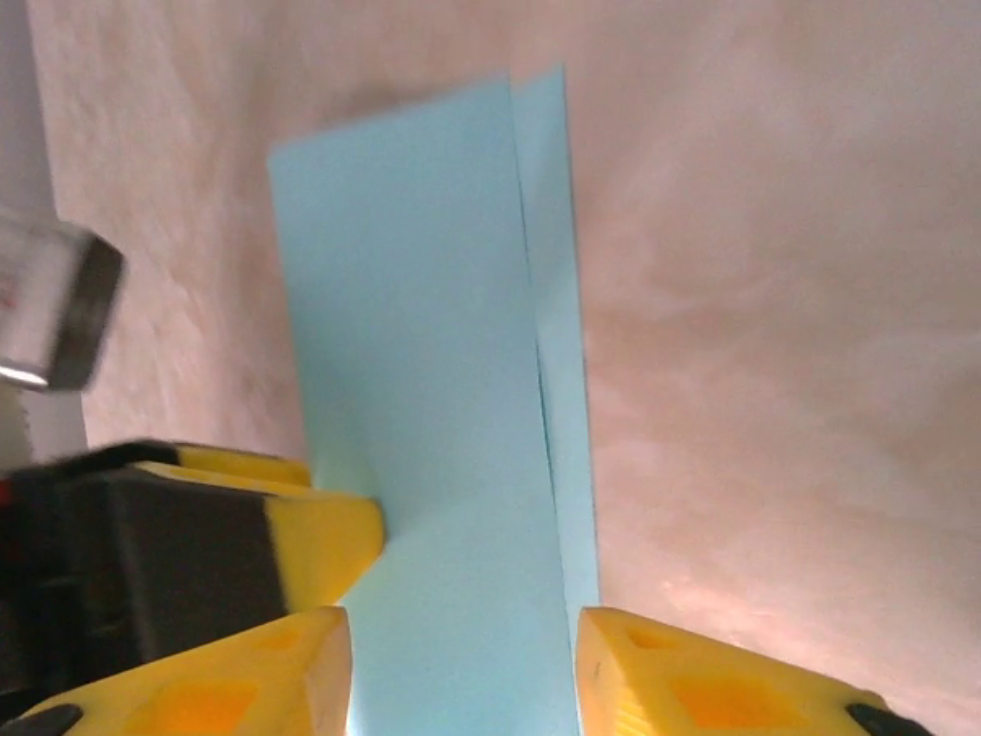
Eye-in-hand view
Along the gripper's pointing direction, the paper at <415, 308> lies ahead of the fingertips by 0.095 m.
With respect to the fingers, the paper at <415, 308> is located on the left.
